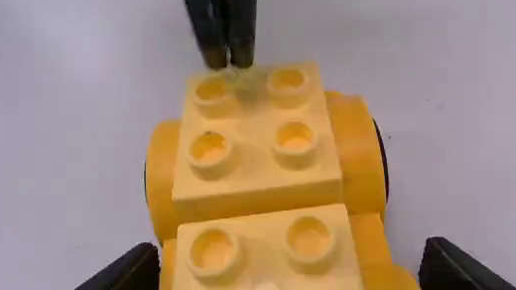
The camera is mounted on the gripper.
To be in line with the block at (x=267, y=283), the fingertips should slide 0.004 m to the left.
The z-distance from the camera to the block at (x=267, y=283) is 0.063 m.
